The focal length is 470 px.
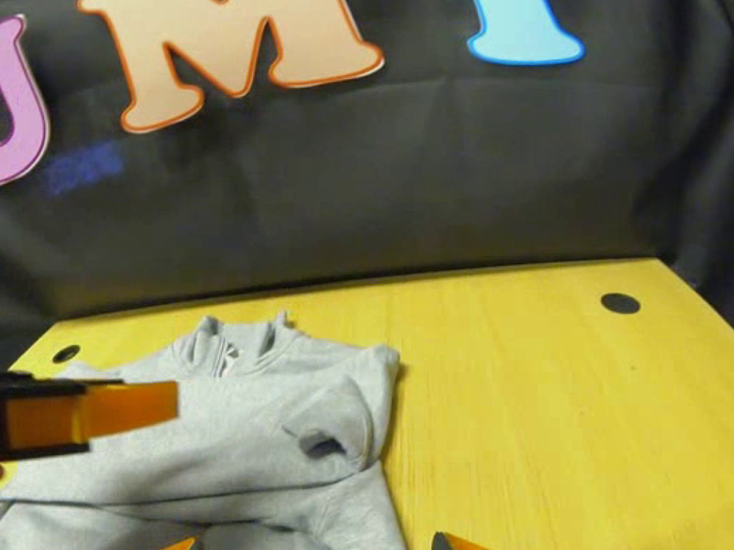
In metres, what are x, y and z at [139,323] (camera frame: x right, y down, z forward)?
(-0.371, 0.078, 0.674)

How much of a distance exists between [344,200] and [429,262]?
161 millimetres

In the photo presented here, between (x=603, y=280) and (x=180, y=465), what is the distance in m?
0.605

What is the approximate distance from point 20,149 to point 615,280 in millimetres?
928

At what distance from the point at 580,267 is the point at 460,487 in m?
0.476

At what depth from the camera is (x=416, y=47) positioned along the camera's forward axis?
550 mm

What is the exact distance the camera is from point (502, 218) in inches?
25.26

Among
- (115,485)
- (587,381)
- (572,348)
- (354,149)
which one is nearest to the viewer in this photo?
(115,485)

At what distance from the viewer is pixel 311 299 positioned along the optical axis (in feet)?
2.164

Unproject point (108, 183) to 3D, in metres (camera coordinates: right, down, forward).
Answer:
(-0.382, -0.178, 0.602)

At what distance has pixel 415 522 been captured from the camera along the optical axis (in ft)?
0.912

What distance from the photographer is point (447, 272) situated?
26.96 inches

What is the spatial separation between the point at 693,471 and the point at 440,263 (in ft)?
1.551

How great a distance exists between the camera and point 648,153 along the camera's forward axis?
0.590 meters

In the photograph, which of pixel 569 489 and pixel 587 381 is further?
pixel 587 381

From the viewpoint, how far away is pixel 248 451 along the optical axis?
341 mm

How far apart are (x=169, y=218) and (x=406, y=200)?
349mm

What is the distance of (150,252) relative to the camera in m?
0.658

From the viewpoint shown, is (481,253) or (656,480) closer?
(656,480)

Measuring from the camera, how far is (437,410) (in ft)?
1.302

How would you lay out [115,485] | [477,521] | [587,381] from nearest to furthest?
1. [477,521]
2. [115,485]
3. [587,381]

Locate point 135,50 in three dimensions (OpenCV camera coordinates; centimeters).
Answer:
(-30.3, -38.4, 51.0)

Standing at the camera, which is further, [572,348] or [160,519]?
[572,348]
